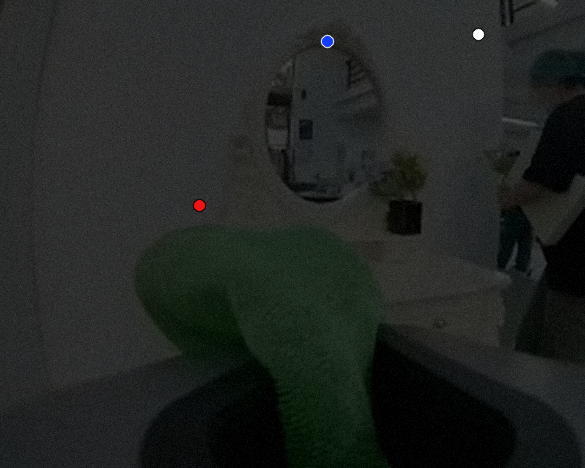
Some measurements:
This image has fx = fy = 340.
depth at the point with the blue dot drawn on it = 1.10 metres
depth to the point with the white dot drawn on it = 1.29 metres
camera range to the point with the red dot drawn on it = 1.16 metres
